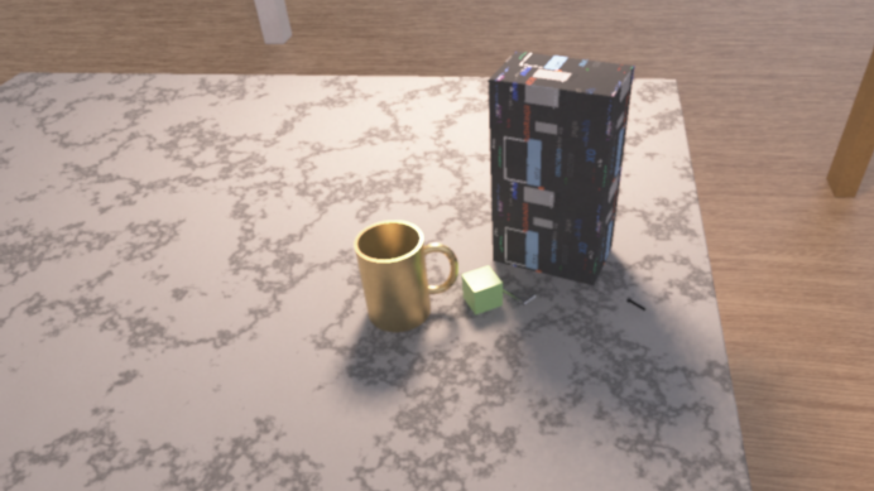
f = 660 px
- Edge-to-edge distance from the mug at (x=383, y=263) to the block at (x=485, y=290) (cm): 0.9
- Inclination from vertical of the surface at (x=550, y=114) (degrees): 0
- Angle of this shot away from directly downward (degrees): 53
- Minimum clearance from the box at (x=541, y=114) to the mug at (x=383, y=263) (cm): 8.4
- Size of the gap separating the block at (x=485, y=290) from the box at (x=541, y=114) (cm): 5.0
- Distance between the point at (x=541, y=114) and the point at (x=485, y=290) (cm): 20.2
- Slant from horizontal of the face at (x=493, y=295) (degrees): 90
